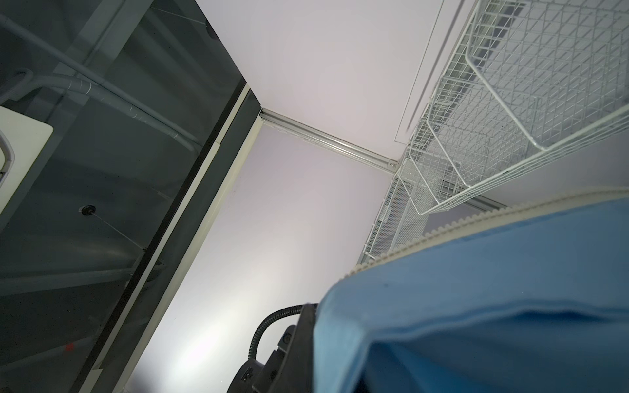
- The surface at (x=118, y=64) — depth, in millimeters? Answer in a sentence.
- The estimated depth of the surface at (x=118, y=64) from the camera is 1739 mm.
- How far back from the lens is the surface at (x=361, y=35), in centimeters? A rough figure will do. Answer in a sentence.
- Measured from the camera, the surface at (x=361, y=35) is 38 cm away.
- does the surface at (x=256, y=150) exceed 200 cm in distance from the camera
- no
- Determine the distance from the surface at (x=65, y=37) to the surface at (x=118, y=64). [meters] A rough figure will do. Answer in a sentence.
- The straight-line distance between the surface at (x=65, y=37) and the surface at (x=118, y=64) is 0.37 m.
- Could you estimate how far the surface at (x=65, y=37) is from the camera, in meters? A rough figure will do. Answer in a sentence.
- Looking through the camera, the surface at (x=65, y=37) is about 1.37 m away.
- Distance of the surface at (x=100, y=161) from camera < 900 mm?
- no
